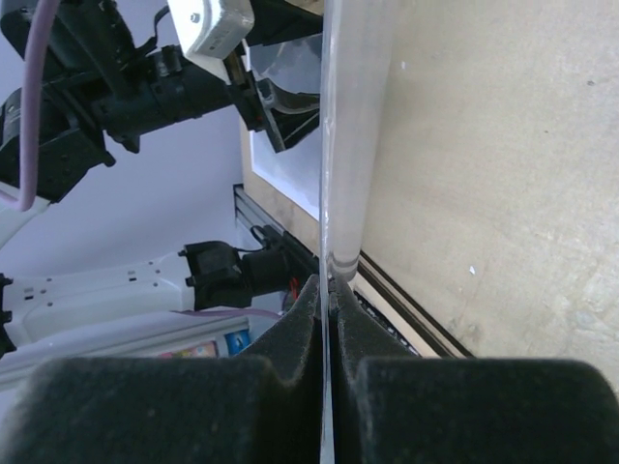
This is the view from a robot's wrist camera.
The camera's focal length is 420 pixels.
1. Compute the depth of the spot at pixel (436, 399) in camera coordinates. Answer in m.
0.031 m
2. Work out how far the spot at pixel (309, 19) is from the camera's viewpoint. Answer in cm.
39.1 cm
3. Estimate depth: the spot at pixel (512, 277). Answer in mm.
261 mm
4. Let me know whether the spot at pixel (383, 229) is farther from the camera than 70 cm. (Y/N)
N
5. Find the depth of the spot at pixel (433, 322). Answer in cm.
34.1 cm
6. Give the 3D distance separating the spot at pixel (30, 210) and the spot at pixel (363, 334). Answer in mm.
365 mm
